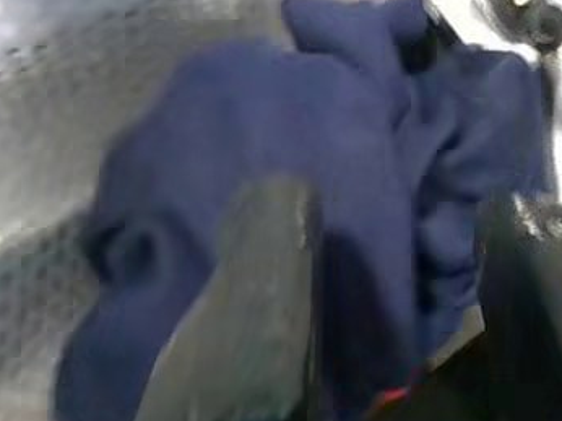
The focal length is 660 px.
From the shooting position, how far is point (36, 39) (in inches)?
7.93

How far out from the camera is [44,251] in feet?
0.825

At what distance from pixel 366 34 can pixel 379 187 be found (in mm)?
50

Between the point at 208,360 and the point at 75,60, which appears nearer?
the point at 208,360

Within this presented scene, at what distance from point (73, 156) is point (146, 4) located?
6.5 centimetres

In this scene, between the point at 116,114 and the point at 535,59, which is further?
the point at 116,114

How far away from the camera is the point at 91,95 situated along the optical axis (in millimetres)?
234

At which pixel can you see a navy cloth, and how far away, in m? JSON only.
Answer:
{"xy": [356, 161], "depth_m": 0.138}

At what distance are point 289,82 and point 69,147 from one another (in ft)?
0.399

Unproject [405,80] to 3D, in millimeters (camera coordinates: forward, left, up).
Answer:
(165, -31, 33)

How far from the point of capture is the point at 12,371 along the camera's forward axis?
0.814ft

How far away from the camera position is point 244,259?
74mm

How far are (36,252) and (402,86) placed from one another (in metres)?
0.154

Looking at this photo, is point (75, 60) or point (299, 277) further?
point (75, 60)

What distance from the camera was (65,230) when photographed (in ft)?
0.840

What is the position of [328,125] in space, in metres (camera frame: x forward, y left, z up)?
(0.142, -0.010, 0.018)

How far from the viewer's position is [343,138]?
0.140m

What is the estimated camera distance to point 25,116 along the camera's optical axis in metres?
0.222
